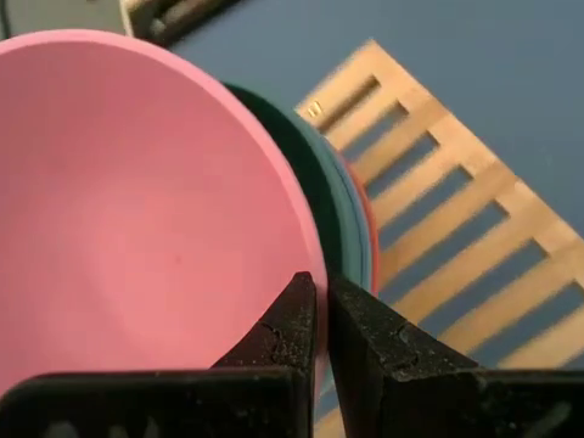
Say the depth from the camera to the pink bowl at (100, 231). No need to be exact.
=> Roughly 0.15 m.
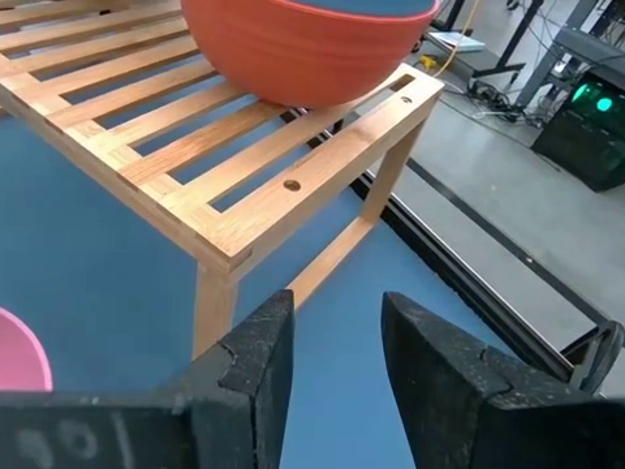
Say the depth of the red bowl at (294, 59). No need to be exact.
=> Roughly 0.21 m.
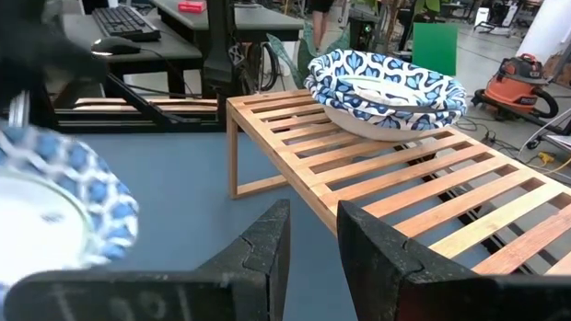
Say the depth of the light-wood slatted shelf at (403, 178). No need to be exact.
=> Roughly 0.29 m.
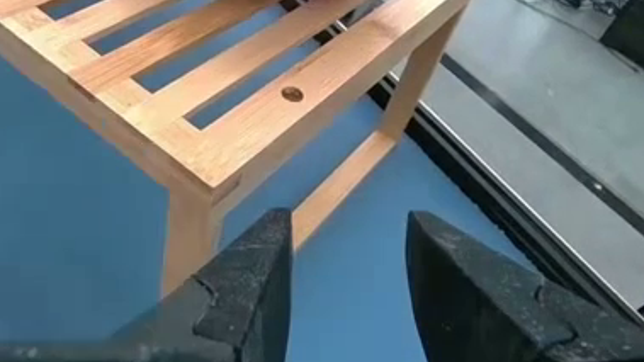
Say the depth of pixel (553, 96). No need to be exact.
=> Roughly 2.24 m.
